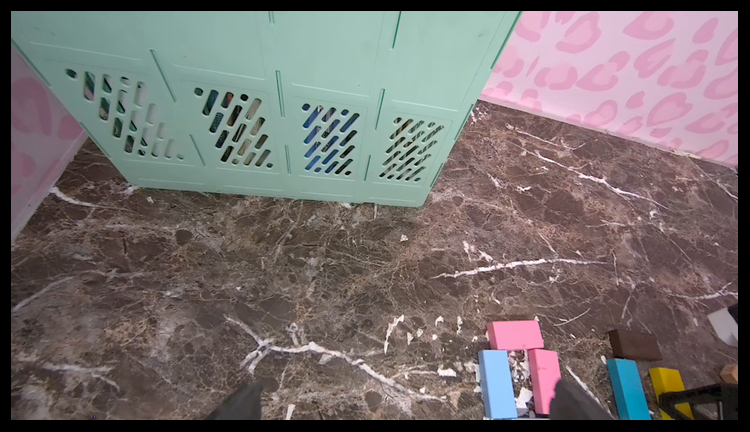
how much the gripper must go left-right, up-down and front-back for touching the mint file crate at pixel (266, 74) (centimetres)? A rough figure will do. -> left 11 / up 8 / forward 19
